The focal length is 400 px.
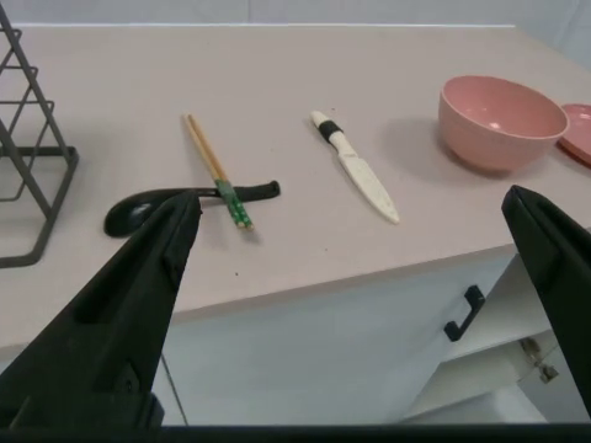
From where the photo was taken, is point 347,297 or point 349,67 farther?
point 349,67

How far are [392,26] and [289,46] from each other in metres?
0.260

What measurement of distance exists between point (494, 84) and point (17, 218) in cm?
54.9

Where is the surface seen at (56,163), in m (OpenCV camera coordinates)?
(-0.241, -0.059, 0.426)

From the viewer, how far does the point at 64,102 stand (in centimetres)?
52.5

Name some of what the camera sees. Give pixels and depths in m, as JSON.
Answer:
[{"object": "spoon", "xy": [131, 214], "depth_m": 0.358}]

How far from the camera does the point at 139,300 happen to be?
0.088m

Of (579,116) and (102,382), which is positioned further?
(579,116)

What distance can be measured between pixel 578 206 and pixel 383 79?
35.7cm

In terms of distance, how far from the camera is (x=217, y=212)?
38.9 cm

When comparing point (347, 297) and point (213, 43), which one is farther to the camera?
point (213, 43)

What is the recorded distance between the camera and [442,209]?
1.364 feet

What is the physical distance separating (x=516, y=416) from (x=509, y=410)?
0.022 meters

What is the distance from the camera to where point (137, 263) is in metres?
0.100

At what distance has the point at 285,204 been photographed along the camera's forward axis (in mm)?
404

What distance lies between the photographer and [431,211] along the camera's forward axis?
16.25 inches

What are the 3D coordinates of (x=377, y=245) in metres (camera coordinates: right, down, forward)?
(0.076, 0.022, 0.371)

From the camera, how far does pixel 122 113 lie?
51.5cm
